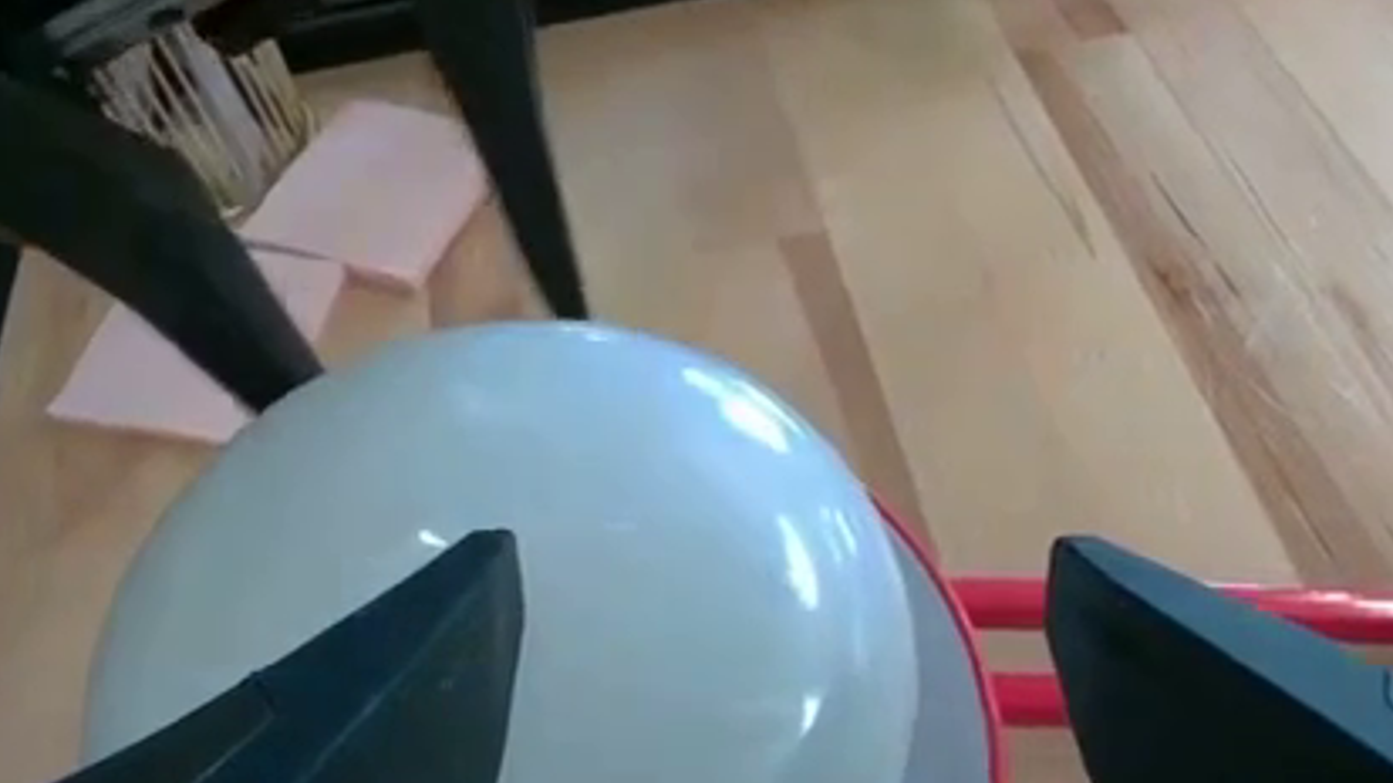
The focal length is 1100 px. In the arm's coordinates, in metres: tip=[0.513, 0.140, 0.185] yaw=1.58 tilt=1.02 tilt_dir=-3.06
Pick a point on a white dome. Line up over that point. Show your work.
White dome: at (713, 680)
Going straight down, the gripper lands at: (821, 647)
Offset right in the picture ≈ -0.012 m
Offset up in the picture ≈ -0.004 m
Picture right, in the arm's axes = (cos(yaw), sin(yaw)) = (cos(1.58), sin(1.58)) = (-0.009, 1.000)
Picture up, in the arm's axes = (-sin(yaw), cos(yaw)) = (-1.000, -0.009)
Move = offset right · picture right + offset up · picture up = -0.012 · (-0.009, 1.000) + (-0.004) · (-1.000, -0.009) = (0.004, -0.012) m
Goal = tip + move = (0.513, 0.140) + (0.004, -0.012) = (0.517, 0.128) m
Length of the move = √(0.004² + (-0.012)²) = 0.013 m
Already lined up (within 0.02 m)? 0.013 < 0.02, so yes
